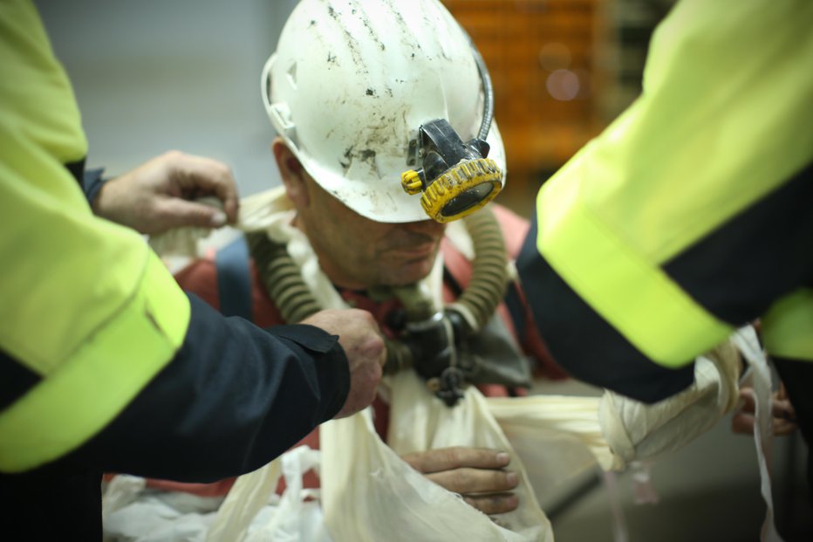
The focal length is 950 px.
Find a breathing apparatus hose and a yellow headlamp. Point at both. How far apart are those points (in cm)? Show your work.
Breathing apparatus hose: pixel (398, 353), depth ~ 102.5 cm
Yellow headlamp: pixel (454, 163), depth ~ 87.0 cm
Gap across the image ~ 19.4 cm
Depth gap = 102.5 - 87.0 = 15.5 cm
Straight-line distance = sqrt(gap across the image**2 + depth gap**2) = sqrt(19.4**2 + 15.5**2) = 24.8 cm
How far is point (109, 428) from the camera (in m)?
0.678
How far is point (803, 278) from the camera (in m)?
0.668
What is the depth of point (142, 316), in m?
0.682
